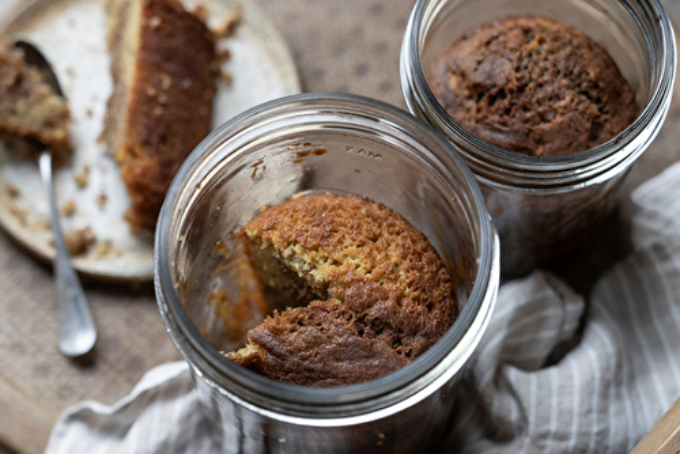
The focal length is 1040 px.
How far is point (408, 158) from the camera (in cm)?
33.3
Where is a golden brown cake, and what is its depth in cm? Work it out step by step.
Location: (343, 292)
Edge pixels: (264, 287), (454, 301)
Span in pixels = √((454 − 264)² + (301 − 287)²) = 191 px
Actual span ≈ 5.9 cm
Distance from the camera = focal length × actual span ÷ span in pixels = 1040 × 5.9 ÷ 191 = 32.1 cm
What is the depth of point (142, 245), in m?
0.434
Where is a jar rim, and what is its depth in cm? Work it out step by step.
Location: (302, 392)
Edge pixels: (155, 286), (495, 239)
Span in pixels = √((495 − 155)² + (286 − 239)²) = 343 px
Actual span ≈ 9.4 cm
Distance from the camera = focal length × actual span ÷ span in pixels = 1040 × 9.4 ÷ 343 = 28.5 cm
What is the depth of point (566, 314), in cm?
38.7
